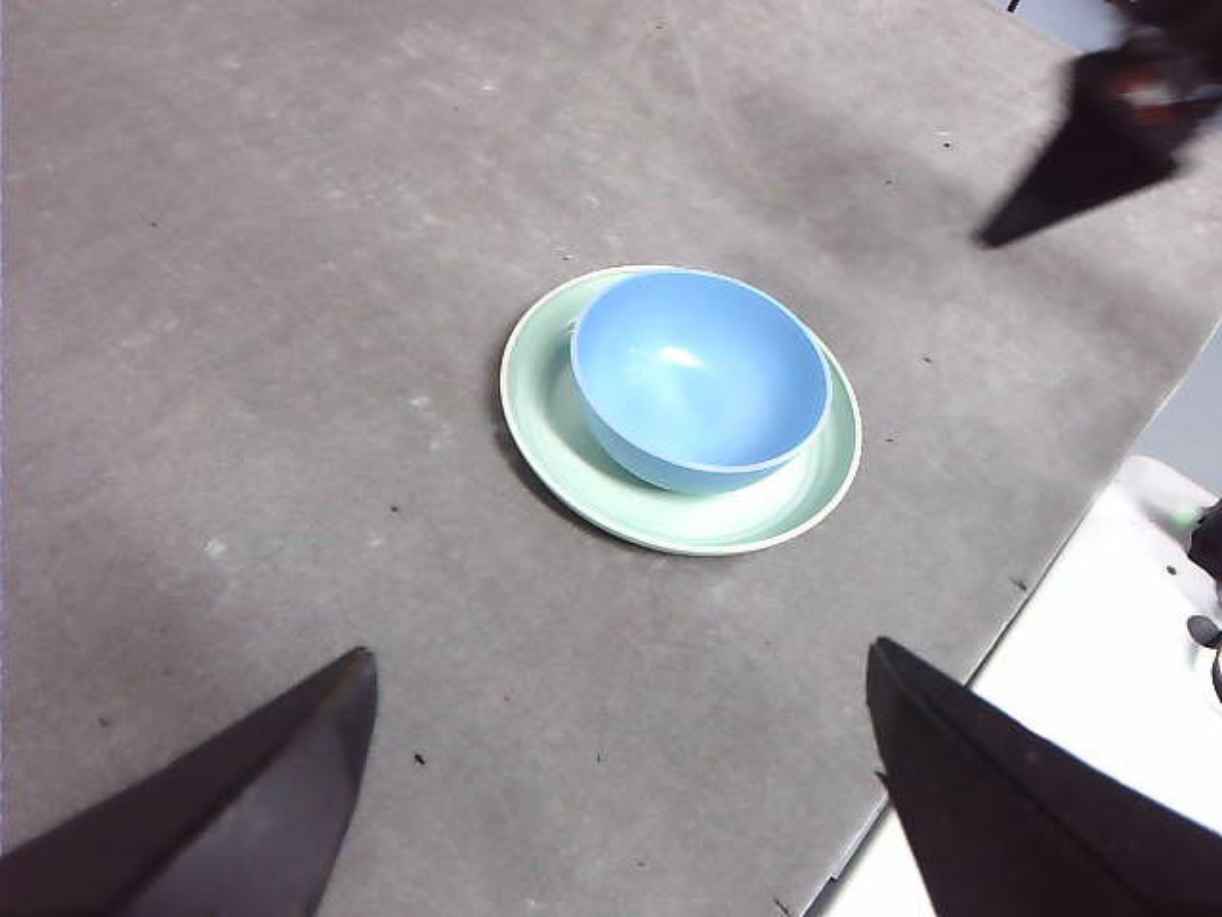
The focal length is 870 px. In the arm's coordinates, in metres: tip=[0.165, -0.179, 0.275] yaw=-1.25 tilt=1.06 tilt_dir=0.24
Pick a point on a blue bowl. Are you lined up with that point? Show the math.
Blue bowl: pixel (697, 379)
Spot straight below the gripper: below the image
Gap right in the image ≈ 0.076 m
Gap up in the image ≈ 0.305 m
Image right, in the arm's axes = (cos(yaw), sin(yaw)) = (cos(-1.25), sin(-1.25)) = (0.315, -0.949)
Image up, in the arm's axes = (-sin(yaw), cos(yaw)) = (0.949, 0.315)
Move = gap right × image right + gap up × image up = 0.076 × (0.315, -0.949) + 0.305 × (0.949, 0.315) = (0.313, 0.024) m
Target = tip + move = (0.165, -0.179) + (0.313, 0.024) = (0.478, -0.155) m
Length of the move = √(0.313² + 0.024²) = 0.314 m
Lined up (within 0.02 m)? 0.314 ≥ 0.02, so no
